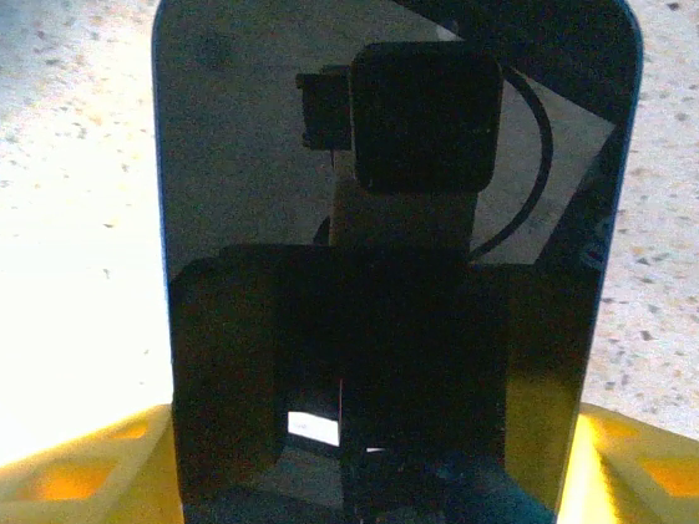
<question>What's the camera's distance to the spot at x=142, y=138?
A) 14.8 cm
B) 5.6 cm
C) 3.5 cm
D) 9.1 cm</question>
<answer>A</answer>
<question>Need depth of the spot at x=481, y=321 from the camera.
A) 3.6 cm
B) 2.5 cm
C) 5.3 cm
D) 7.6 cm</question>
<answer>D</answer>
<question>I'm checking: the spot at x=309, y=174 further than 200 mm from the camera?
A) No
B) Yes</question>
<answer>A</answer>
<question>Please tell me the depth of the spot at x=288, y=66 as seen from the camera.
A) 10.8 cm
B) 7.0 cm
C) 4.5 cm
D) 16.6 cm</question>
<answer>B</answer>
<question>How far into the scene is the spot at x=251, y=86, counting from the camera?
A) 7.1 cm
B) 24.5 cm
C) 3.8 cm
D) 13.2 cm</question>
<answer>A</answer>
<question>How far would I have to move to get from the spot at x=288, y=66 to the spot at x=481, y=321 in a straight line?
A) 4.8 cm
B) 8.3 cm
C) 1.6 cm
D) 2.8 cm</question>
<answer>A</answer>
